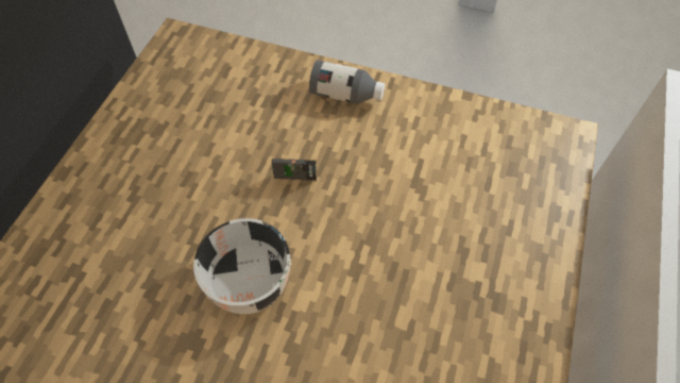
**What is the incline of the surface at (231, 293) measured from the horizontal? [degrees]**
0°

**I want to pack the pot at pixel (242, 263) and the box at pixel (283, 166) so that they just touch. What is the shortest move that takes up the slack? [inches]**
4 inches

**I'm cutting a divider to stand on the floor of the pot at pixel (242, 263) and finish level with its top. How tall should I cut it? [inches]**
2 inches

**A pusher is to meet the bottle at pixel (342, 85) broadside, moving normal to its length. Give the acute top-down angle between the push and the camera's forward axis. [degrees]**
16°

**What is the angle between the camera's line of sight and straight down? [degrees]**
33°

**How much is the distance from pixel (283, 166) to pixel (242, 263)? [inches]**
6 inches

